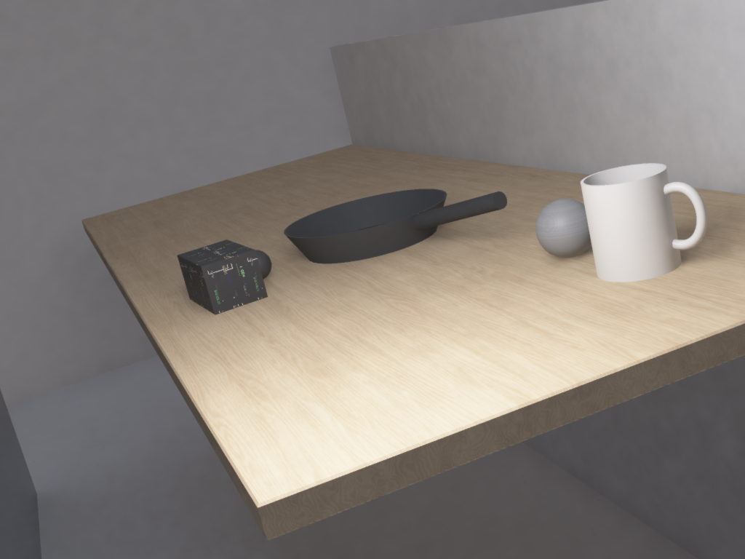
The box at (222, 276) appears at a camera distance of 1.3 meters.
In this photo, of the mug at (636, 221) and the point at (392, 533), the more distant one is the point at (392, 533).
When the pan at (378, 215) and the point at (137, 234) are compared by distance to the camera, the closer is the pan at (378, 215).
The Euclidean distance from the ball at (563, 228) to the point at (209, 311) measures 0.5 meters.
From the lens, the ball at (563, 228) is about 1.1 meters away.
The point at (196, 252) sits 1.3 meters from the camera.
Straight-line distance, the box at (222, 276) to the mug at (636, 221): 0.5 meters.
